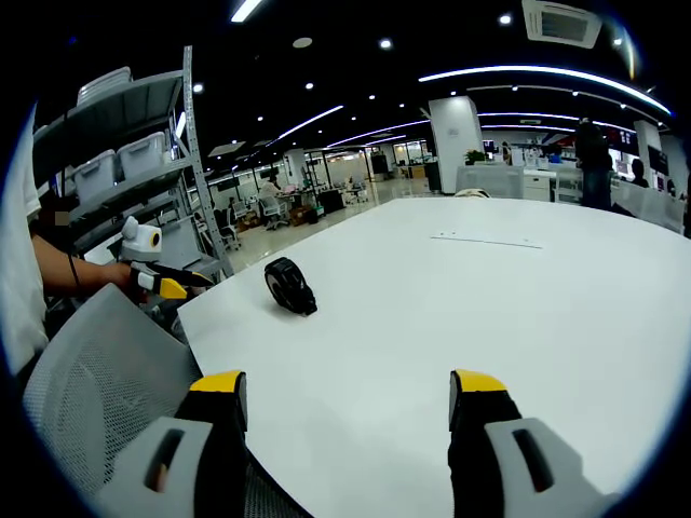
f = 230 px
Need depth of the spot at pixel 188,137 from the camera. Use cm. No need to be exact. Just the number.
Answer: 75
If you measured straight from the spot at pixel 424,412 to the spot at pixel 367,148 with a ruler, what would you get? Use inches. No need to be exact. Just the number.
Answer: 243
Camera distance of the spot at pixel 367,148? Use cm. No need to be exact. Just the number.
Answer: 541
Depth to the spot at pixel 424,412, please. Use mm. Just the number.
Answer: 169
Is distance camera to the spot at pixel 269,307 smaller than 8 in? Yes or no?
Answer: no
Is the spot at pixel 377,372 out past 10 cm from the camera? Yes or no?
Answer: yes
